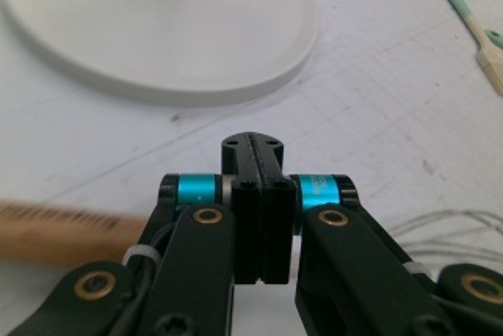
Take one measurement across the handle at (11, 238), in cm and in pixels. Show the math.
True size ~ 1.8 cm
Endpoints: (9, 258), (15, 205)
Size in the image = sqrt((15 - 9)**2 + (258 - 205)**2) = 53 px
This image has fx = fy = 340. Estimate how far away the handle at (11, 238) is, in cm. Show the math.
Distance = focal length * true size / size in the image = 340 * 1.8 / 53 = 11.5 cm
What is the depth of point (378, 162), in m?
0.191
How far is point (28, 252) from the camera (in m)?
0.118
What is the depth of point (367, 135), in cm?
20.1
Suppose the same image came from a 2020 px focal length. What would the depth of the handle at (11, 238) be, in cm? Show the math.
Distance = focal length * true size / size in the image = 2020 * 1.8 / 53 = 68.6 cm
